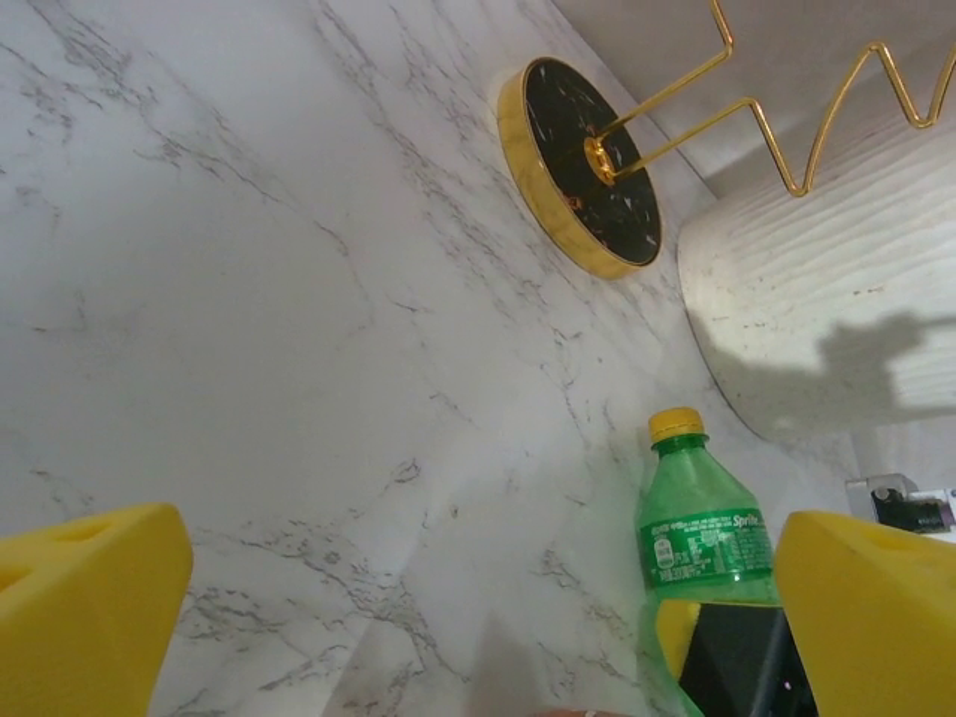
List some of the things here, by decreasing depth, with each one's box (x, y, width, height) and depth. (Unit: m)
- white ribbed pot: [678, 111, 278, 328], 0.391 m
- black and yellow object: [497, 58, 165, 221], 0.358 m
- green plastic bottle: [636, 408, 142, 195], 0.276 m

